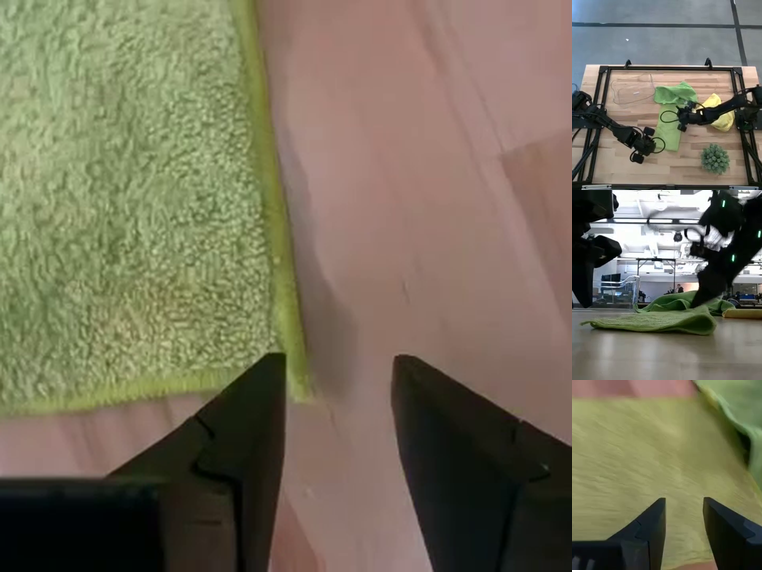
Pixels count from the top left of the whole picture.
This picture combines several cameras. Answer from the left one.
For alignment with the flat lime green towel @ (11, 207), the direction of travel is left.
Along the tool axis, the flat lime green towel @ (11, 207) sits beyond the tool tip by 4 cm.
